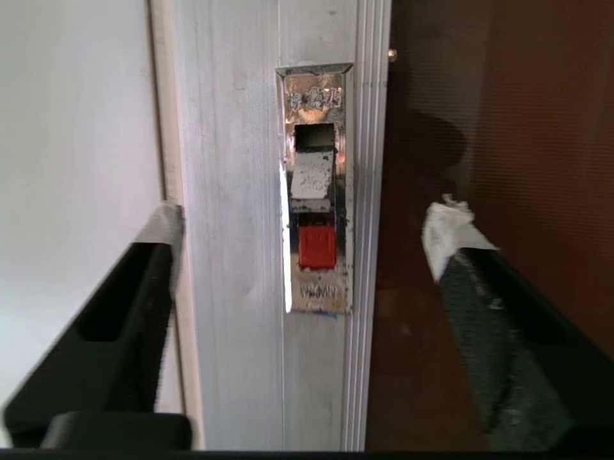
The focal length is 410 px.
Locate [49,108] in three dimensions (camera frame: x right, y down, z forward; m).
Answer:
(-0.247, -0.117, 0.374)

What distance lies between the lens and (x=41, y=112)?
1.235 feet

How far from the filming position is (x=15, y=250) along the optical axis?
0.421 metres

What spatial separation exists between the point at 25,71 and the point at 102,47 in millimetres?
86

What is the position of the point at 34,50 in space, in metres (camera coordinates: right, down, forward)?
(-0.252, -0.167, 0.359)

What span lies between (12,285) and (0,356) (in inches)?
3.97

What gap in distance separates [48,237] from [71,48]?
191mm

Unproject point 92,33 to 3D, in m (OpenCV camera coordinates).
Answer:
(-0.190, -0.175, 0.349)

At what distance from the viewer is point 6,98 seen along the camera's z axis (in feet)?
1.237

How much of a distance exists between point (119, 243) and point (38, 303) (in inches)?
5.31

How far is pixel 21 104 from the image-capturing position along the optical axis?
1.236ft

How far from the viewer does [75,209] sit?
1.308 ft

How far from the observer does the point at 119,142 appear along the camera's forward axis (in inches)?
14.75

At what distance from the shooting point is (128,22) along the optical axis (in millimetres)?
342

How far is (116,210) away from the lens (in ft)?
1.290

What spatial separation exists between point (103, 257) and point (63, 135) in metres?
0.126

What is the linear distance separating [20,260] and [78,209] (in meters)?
0.102

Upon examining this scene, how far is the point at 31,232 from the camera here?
41.3 centimetres
